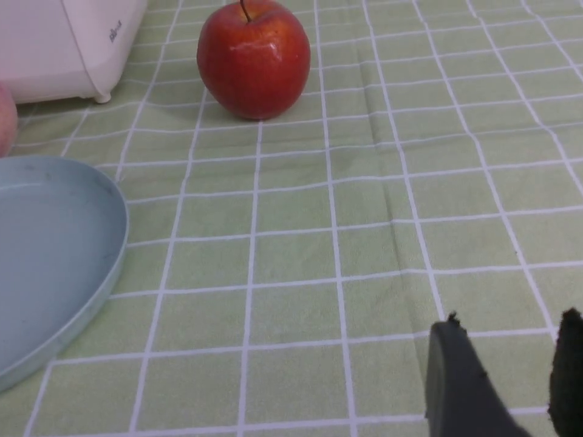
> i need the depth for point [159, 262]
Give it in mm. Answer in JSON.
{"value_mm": 317}
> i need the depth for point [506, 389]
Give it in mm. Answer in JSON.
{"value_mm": 235}
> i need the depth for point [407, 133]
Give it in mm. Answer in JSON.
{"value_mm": 384}
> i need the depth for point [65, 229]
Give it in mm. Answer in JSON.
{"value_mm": 343}
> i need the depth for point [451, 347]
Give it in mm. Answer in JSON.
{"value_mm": 98}
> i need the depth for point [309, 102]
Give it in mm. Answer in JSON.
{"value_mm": 431}
